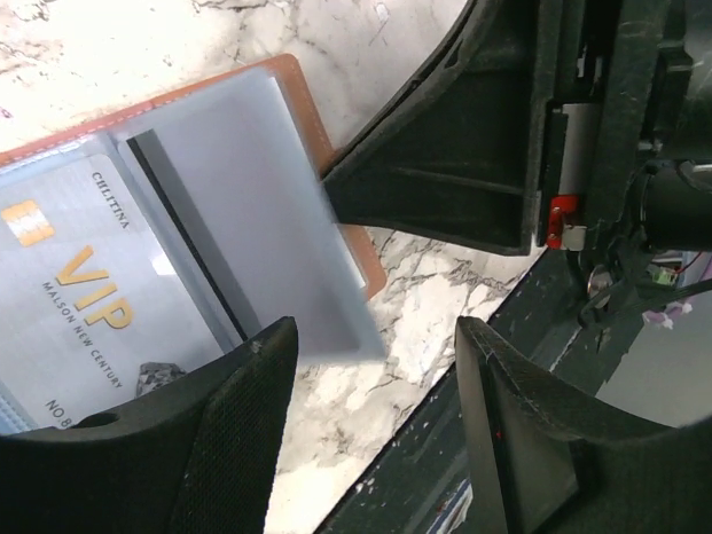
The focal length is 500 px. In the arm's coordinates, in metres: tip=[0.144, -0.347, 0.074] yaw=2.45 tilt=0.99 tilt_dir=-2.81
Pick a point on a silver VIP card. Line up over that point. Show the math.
Silver VIP card: at (53, 288)
Spot straight below the gripper: (279, 301)
Offset right in the image ~ -0.076 m
Offset up in the image ~ 0.013 m
Image right, in the arm's axes = (cos(yaw), sin(yaw)) = (cos(2.45), sin(2.45)) = (-0.770, 0.638)
Image up, in the arm's axes = (-sin(yaw), cos(yaw)) = (-0.638, -0.770)
Move = offset right * image right + offset up * image up = -0.076 * (-0.770, 0.638) + 0.013 * (-0.638, -0.770) = (0.050, -0.058) m
New position = tip + move = (0.144, -0.347) + (0.050, -0.058) = (0.194, -0.405) m
Distance to move = sqrt(0.050**2 + (-0.058)**2) = 0.077 m
Lined up to begin with (within 0.02 m)? 0.077 >= 0.02, so no
